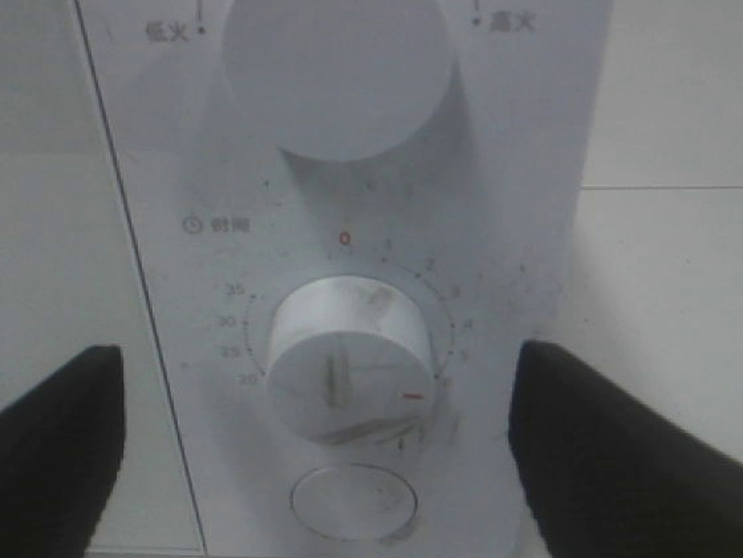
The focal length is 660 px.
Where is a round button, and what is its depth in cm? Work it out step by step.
Position in the image: (354, 504)
Edges: (291, 502), (415, 502)
Span in pixels = 415 − 291 = 124 px
Physical span ≈ 3.5 cm
Distance = focal length × physical span / span in pixels = 660 × 3.5 / 124 = 18.6 cm
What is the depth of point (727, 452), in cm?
25.5
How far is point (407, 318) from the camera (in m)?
0.143
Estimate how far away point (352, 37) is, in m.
0.103
